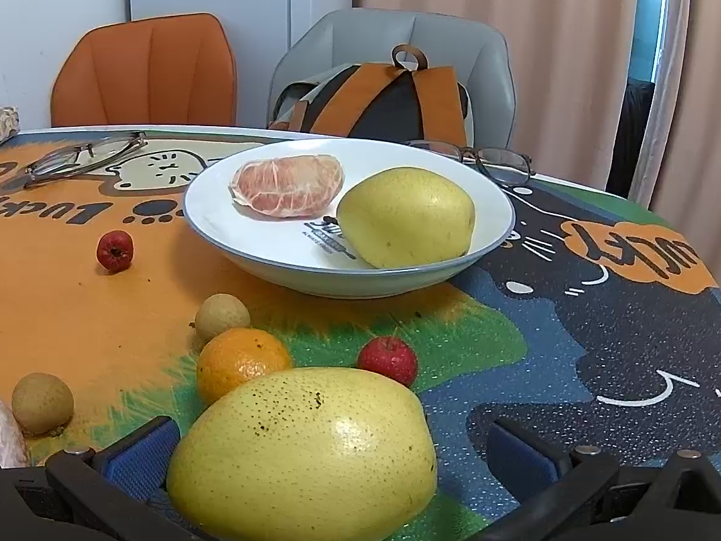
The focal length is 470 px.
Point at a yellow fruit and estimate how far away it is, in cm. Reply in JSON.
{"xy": [406, 217], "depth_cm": 22.7}
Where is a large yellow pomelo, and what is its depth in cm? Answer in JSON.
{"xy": [305, 459], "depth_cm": 10.4}
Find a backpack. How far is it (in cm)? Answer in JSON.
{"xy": [384, 100], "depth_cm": 71.5}
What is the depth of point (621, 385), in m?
0.20
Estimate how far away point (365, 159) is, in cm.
35.6
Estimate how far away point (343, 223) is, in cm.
25.9
